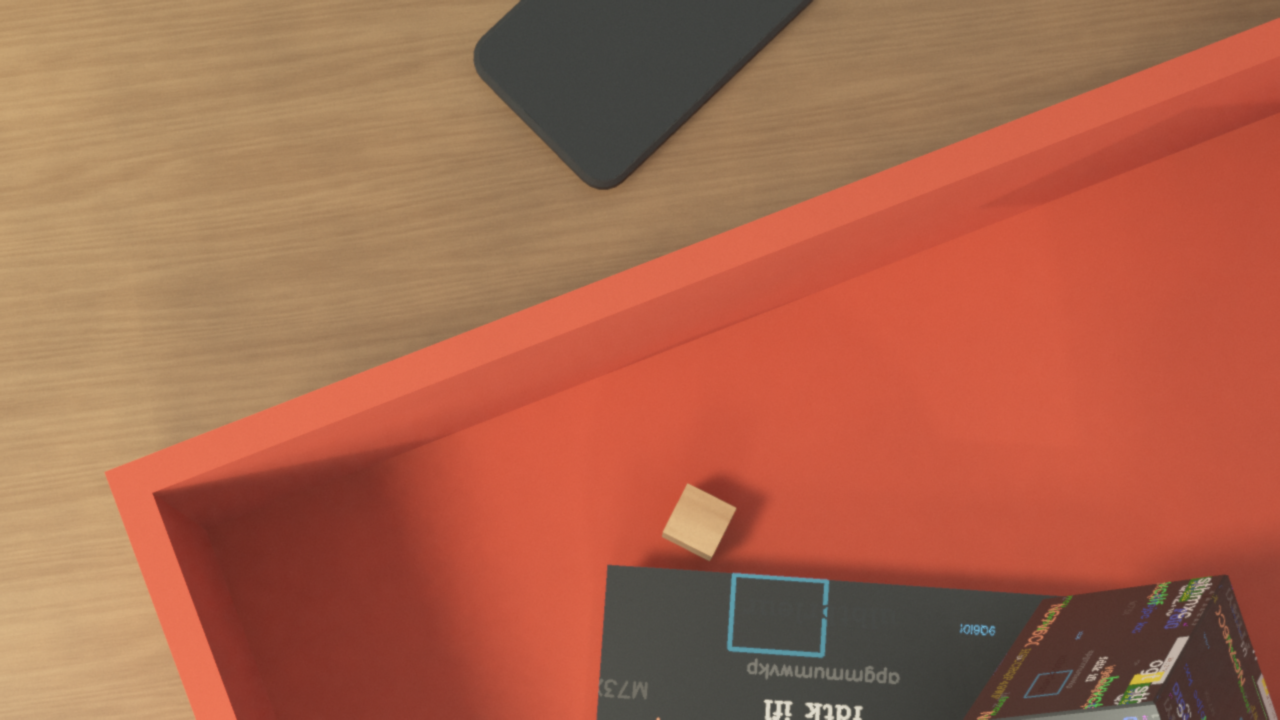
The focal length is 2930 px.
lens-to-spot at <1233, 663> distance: 87.8 centimetres
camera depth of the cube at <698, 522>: 95.4 centimetres
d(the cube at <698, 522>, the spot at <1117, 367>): 15.2 centimetres
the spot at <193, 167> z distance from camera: 99.1 centimetres
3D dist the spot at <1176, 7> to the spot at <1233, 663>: 24.7 centimetres
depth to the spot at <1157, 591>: 89.2 centimetres
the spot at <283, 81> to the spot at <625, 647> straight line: 22.7 centimetres
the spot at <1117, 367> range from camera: 98.2 centimetres
